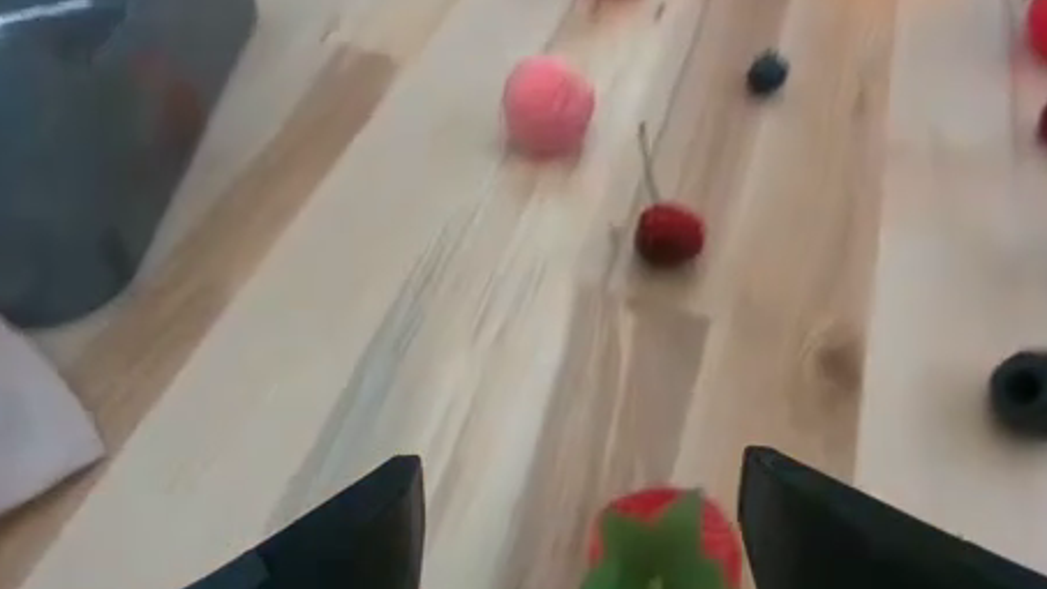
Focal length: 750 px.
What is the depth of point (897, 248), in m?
0.24
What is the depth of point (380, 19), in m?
0.30
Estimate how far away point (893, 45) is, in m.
0.30
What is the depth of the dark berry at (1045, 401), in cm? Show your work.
Actual span ≈ 2.3 cm
Endpoints: (1045, 352), (1045, 440)
Span in the image = 440 - 352 = 88 px
Depth = focal length * actual span / span in the image = 750 * 2.3 / 88 = 19.6 cm
